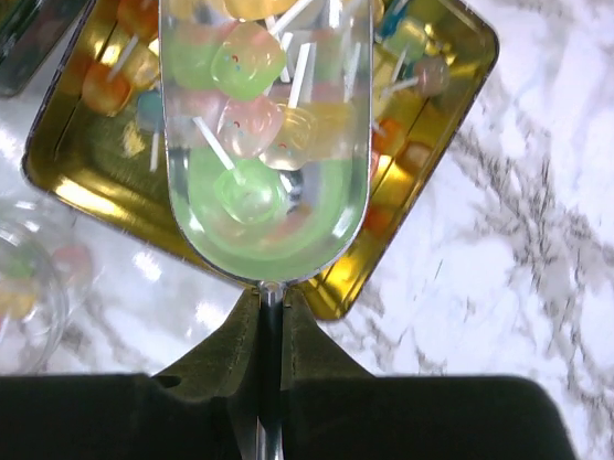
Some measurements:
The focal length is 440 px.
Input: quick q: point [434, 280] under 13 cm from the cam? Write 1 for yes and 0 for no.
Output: 0
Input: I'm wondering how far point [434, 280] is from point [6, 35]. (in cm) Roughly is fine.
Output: I'd say 27 cm.
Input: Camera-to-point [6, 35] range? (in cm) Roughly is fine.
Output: 17 cm or so.
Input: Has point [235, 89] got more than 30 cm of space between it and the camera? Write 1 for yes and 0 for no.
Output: 0
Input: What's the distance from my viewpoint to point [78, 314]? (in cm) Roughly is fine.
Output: Maybe 25 cm.
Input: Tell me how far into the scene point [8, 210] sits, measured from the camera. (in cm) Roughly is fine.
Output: I'd estimate 23 cm.
